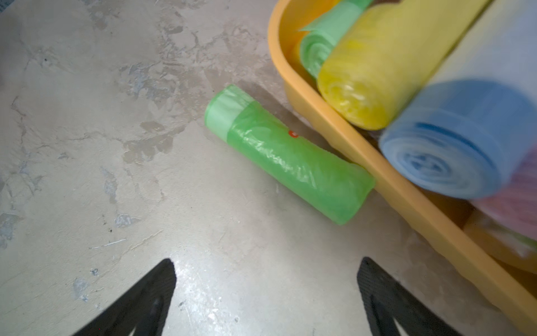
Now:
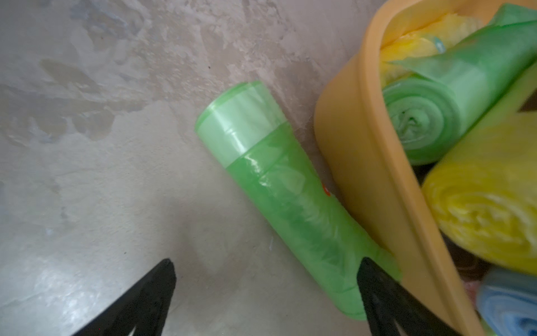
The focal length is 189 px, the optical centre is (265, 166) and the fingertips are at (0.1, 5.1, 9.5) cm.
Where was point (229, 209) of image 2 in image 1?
[243, 172]
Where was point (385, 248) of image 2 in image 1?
[353, 162]
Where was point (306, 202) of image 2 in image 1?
[274, 144]
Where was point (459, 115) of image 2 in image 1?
[331, 42]
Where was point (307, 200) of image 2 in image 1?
[274, 143]
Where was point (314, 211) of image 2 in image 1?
[281, 149]
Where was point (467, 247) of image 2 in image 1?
[360, 125]
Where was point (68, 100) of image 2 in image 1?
[153, 137]
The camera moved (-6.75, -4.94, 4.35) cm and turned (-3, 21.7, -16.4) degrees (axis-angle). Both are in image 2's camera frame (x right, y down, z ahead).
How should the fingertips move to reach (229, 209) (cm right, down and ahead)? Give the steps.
Same point in image 1: (243, 172)
Lens distortion: small
Without the rotation = (243, 172) rotated by (3, -21.7, 16.4) degrees = (165, 144)
Disparity in y = 144 - 209 = -65 px
Pixels from centre = 144 - 166 = -22 px
Depth = (focal length * move down - pixels from centre * move ahead) / disparity = (189 * (-4.94) - (-22) * 4.35) / (-65) = (-933.66 - (-95.7)) / (-65) = -837.96 / (-65) = 12.9 cm
Right of the camera ~ -2.4 cm
Down from the camera ~ 2.7 cm
Offset = (right, down, depth) - fingertips = (-2.4, 2.7, 12.9) - (0.1, 5.1, 9.5) = (-2.5, -2.4, 3.4) cm
Between the fingers? no
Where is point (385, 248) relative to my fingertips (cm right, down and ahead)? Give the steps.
Same point in image 1: (353, 162)
Lens distortion: small
Without the rotation = (353, 162) rotated by (3, -21.7, 16.4) degrees = (276, 166)
Disparity in x = 276 - 385 = -109 px
Pixels from centre = 276 - 265 = 11 px
Depth = (focal length * move right - pixels from centre * move ahead) / disparity = (189 * (-6.75) - 11 * 4.35) / (-109) = (-1275.75 - 47.85) / (-109) = -1323.6 / (-109) = 12.1 cm
Right of the camera ~ 7.7 cm
Down from the camera ~ 4.9 cm
Offset = (right, down, depth) - fingertips = (7.7, 4.9, 12.1) - (0.1, 5.1, 9.5) = (7.6, -0.2, 2.6) cm
Between the fingers? no
